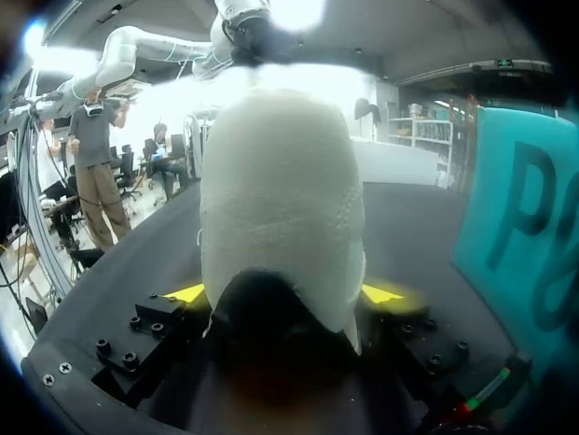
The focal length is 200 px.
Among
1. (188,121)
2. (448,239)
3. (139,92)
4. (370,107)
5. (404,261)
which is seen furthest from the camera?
(370,107)

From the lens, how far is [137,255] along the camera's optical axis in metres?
0.17

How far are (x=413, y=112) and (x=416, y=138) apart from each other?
0.59m

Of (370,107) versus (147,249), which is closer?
(147,249)

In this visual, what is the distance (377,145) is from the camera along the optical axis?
0.41 meters

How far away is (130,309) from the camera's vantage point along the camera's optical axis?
103 mm

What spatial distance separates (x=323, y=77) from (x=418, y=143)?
2.56 m

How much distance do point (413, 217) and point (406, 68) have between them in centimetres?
491.2

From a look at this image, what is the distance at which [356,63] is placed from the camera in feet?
11.39

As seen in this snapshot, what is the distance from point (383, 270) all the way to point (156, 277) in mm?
204

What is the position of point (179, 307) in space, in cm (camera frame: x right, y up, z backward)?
(-4.7, -3.8, -6.8)

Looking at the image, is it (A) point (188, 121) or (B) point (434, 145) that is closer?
(A) point (188, 121)

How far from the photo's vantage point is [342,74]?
143.34 inches

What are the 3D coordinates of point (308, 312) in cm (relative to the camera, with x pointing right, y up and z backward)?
(0.6, -3.2, -6.2)

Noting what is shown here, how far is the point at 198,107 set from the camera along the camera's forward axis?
1.62 m

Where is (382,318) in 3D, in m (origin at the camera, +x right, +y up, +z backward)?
(0.038, -0.041, -0.066)

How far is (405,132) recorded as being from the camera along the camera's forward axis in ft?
11.87

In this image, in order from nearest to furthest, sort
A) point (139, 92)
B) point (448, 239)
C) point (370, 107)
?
point (448, 239), point (139, 92), point (370, 107)

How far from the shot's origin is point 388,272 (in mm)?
152

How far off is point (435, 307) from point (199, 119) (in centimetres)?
223.1

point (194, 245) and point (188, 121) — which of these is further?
point (188, 121)

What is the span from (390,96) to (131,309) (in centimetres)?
569.2

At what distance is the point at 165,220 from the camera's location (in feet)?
0.84
